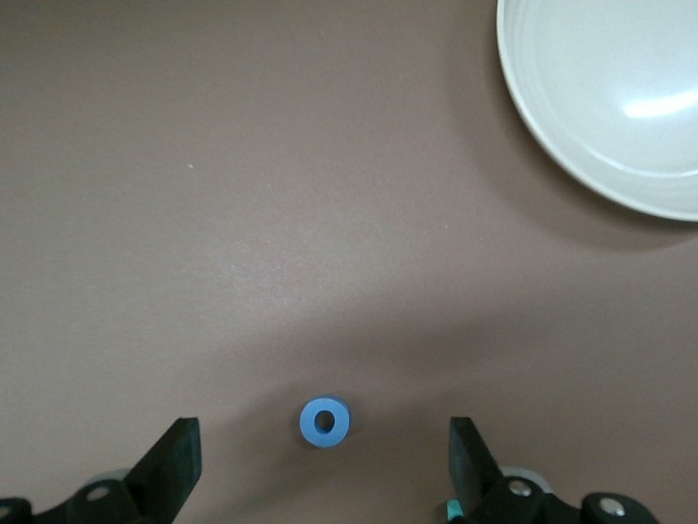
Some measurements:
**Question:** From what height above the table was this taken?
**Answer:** ~227 millimetres

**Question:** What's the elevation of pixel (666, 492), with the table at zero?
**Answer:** ~0 millimetres

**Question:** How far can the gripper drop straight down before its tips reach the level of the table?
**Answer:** ~58 millimetres

